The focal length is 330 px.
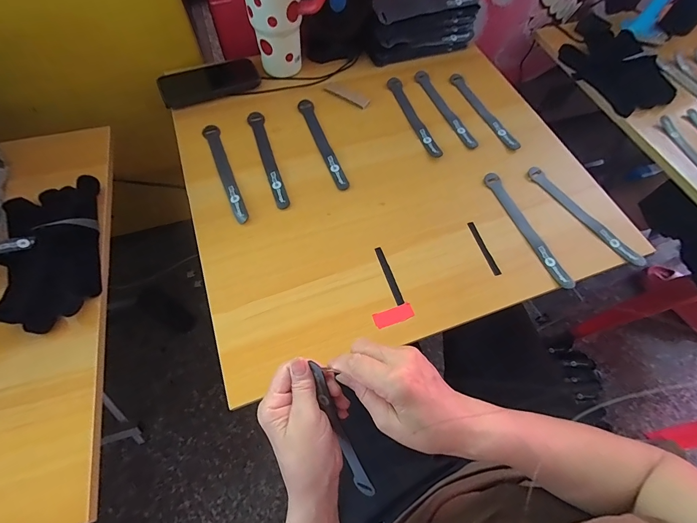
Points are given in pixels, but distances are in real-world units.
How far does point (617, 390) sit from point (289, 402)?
1014 millimetres

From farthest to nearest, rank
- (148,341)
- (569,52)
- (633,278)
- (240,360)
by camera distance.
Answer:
(633,278) → (148,341) → (569,52) → (240,360)

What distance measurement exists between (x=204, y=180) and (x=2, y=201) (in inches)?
12.73

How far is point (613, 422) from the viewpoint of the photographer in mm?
867

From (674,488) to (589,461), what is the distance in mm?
58

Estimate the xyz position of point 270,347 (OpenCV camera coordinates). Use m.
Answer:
(-0.091, 0.099, 0.384)

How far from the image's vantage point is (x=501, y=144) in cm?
55.1

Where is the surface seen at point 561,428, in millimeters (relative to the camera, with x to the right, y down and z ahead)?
(205, 161, 321)

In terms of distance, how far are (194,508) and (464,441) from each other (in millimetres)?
790

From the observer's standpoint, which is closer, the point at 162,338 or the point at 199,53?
the point at 199,53

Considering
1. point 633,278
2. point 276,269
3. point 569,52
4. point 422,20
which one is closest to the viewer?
point 276,269

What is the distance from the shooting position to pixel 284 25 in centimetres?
52.3

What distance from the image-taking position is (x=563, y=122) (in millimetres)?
1097

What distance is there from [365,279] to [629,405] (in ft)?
3.169

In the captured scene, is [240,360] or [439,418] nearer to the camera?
[439,418]

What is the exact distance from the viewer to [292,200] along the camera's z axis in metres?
0.480

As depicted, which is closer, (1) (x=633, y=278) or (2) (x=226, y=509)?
(2) (x=226, y=509)

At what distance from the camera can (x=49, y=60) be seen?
1.844 feet

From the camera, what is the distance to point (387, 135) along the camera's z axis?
55.0 cm

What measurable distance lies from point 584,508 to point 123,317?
3.192ft

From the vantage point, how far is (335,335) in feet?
1.305

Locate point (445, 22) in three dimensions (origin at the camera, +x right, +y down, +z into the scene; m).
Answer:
(0.181, -0.446, 0.623)

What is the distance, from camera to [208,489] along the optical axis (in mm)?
784
